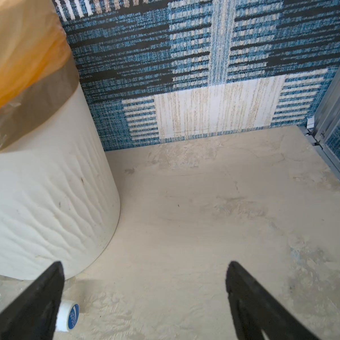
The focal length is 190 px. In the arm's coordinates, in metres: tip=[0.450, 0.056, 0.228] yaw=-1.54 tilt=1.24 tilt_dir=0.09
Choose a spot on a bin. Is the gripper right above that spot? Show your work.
Bin: at (9, 206)
Spot straight below the gripper: (174, 330)
Offset right in the picture ≈ -0.115 m
Offset up in the picture ≈ 0.062 m
Picture right, in the arm's axes = (cos(yaw), sin(yaw)) = (cos(-1.54), sin(-1.54)) = (0.031, -1.000)
Picture up, in the arm's axes = (-sin(yaw), cos(yaw)) = (1.000, 0.031)
Move = offset right · picture right + offset up · picture up = -0.115 · (0.031, -1.000) + 0.062 · (1.000, 0.031) = (0.058, 0.117) m
New position = tip + move = (0.450, 0.056) + (0.058, 0.117) = (0.508, 0.173) m
Distance to move = √(0.058² + 0.117²) = 0.131 m
Lined up (within 0.02 m)? 0.131 ≥ 0.02, so no
